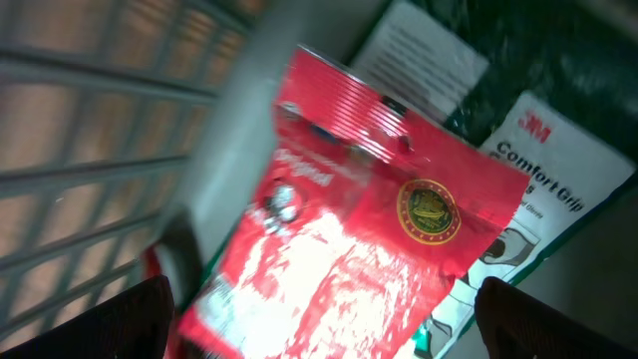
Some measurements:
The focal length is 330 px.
If this photo were mirrored horizontally, would the red pouch at (x=350, y=229) appear to the left or right of the white pack at (x=538, y=189)?
right
If you number the objects in this photo along a horizontal line so that the white pack at (x=538, y=189) gets a larger number than the red pouch at (x=350, y=229), do you start counting from the left or right?
left
